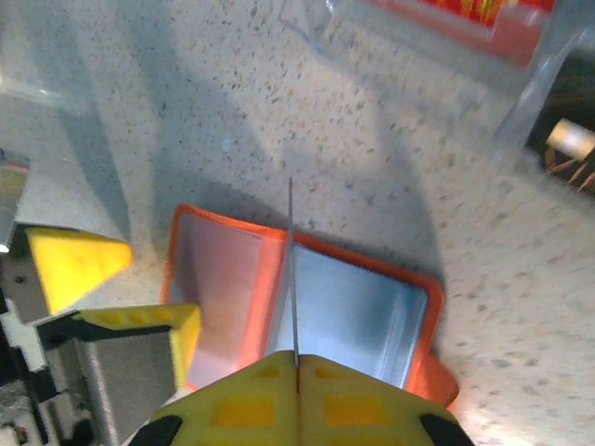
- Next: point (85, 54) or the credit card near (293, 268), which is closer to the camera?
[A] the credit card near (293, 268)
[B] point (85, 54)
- [A] the credit card near (293, 268)
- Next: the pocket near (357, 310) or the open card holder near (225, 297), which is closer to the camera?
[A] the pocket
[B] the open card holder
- [A] the pocket
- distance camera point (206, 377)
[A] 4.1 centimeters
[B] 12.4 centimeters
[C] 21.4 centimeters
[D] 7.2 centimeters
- [C] 21.4 centimeters
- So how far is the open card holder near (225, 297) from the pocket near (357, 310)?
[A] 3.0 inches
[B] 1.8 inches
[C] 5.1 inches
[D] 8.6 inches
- [A] 3.0 inches
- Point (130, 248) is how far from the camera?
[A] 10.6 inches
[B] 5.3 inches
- [A] 10.6 inches
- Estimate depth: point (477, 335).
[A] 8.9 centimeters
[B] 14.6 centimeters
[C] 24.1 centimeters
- [B] 14.6 centimeters
